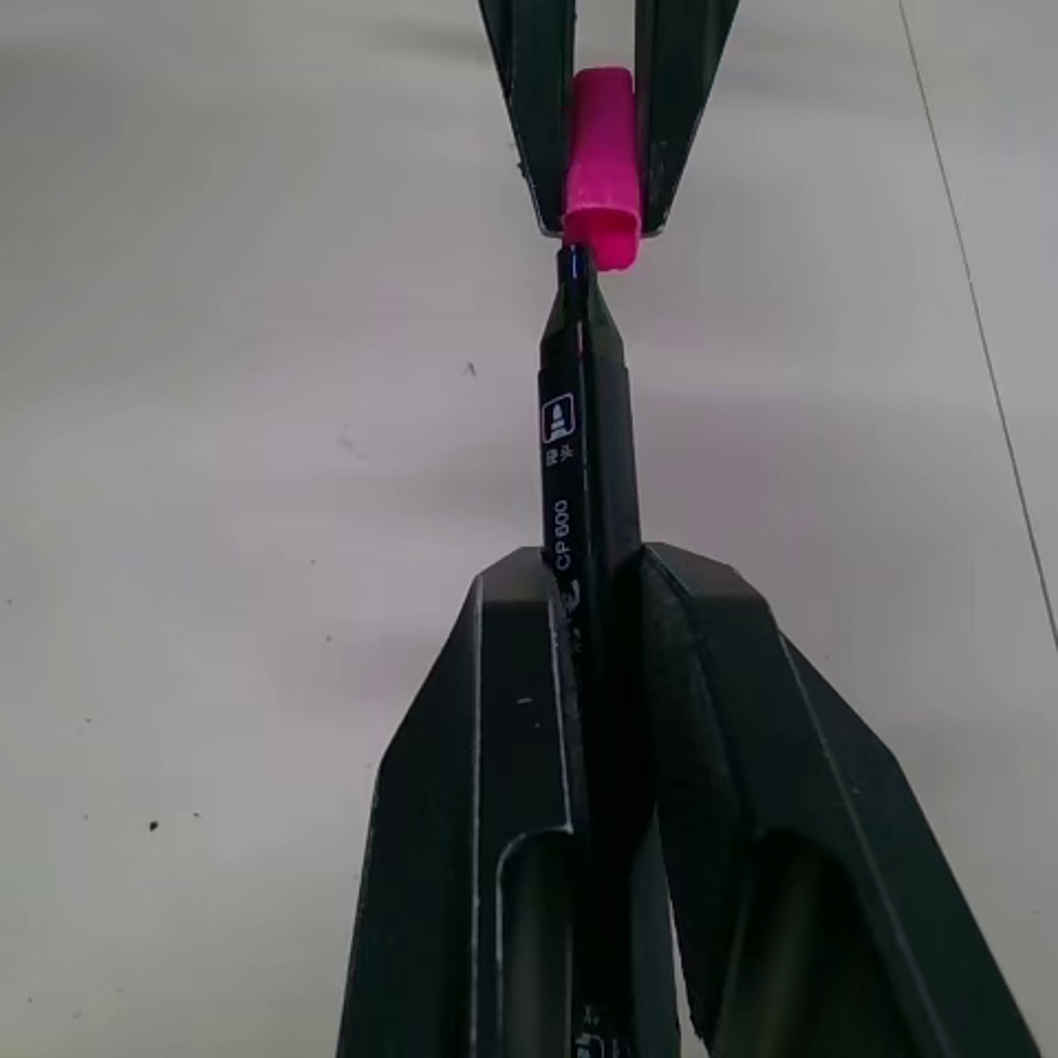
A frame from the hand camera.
The real-world length of the pink cap comes to approximately twenty-nine millimetres.
